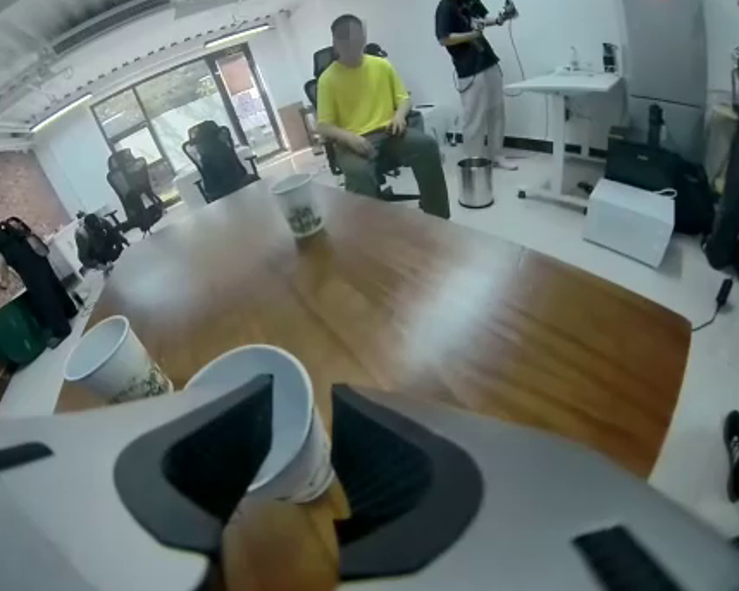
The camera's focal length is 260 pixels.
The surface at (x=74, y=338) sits 1444 millimeters from the camera.
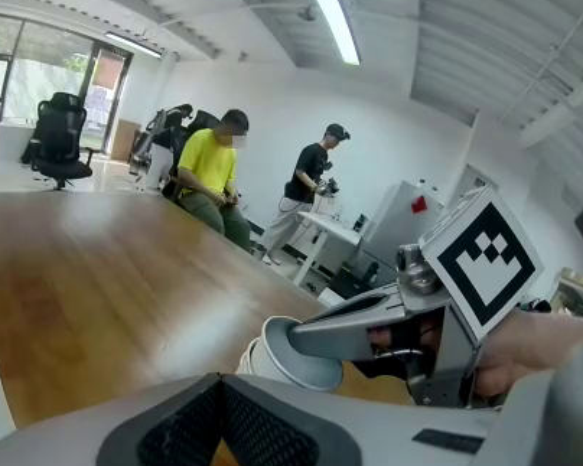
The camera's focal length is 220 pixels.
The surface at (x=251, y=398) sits 69 millimeters from the camera.
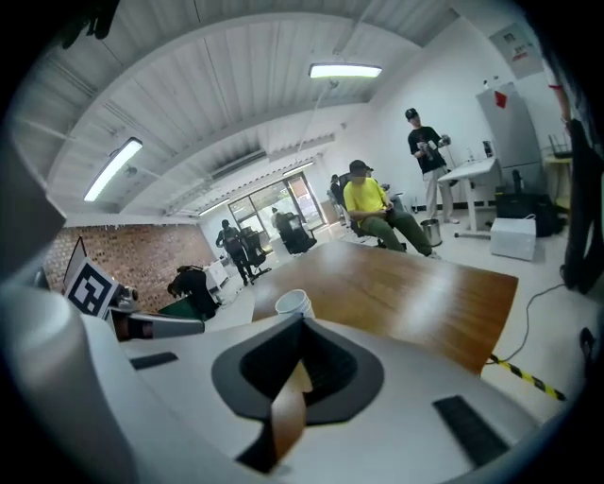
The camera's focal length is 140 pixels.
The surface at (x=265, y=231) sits 5247 millimeters from the camera.
